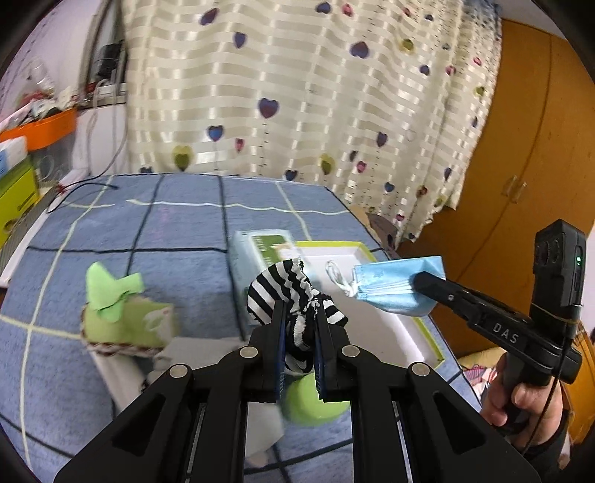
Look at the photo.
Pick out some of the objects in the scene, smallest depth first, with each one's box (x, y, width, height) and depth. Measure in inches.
white cloth: [148, 337, 136, 121]; 6.0 in
light green round object: [283, 372, 67, 54]; 6.6 in
light green cloth: [86, 262, 58, 60]; 6.8 in
green tissue pack: [229, 230, 90, 95]; 11.5 in
white tray: [296, 242, 148, 127]; 12.5 in

